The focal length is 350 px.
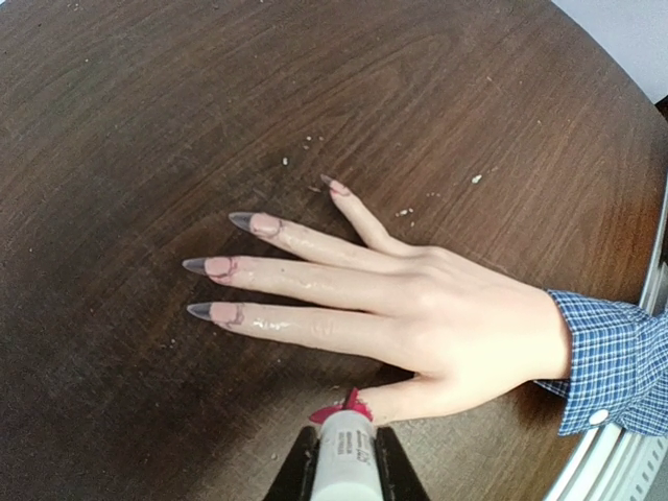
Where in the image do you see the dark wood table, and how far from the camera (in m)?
[137,94], 0.192 m

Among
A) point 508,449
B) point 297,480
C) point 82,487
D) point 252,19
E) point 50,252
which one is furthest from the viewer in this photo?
point 252,19

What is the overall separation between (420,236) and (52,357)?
8.93 inches

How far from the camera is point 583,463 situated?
0.185 metres

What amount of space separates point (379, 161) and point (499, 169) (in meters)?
0.090

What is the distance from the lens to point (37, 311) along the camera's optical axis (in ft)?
0.493

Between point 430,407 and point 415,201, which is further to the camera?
point 415,201

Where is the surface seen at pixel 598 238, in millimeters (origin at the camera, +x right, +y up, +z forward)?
(206, 18, 232)

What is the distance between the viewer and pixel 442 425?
0.177 metres

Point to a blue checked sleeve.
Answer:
[616, 360]

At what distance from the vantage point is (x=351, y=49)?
0.754ft

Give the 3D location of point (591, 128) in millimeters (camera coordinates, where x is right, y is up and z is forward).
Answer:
(239, 127, 265)

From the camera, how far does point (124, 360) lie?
156 mm

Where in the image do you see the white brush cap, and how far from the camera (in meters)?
[343, 448], 0.077 meters

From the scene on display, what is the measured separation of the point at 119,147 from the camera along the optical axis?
0.182 meters

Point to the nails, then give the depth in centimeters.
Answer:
[220, 267], 13.9 centimeters

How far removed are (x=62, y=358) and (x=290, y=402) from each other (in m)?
0.133

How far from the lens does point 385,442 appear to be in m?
0.081

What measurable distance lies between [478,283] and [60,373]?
0.233 m

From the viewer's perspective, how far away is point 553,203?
230mm

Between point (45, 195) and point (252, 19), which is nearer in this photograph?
point (45, 195)
